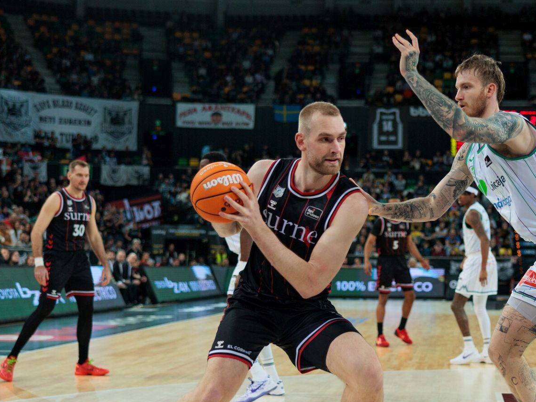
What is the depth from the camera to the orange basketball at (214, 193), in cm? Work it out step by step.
Edge pixels: (231, 163), (205, 220)
True span across the line of sight ≈ 27.0 cm
Span in the image = √((231 - 205)² + (220 - 163)²) = 63 px
Focal length ≈ 720 px
Distance from the camera = focal length × true span / span in the image = 720 × 27.0 / 63 = 308.6 cm
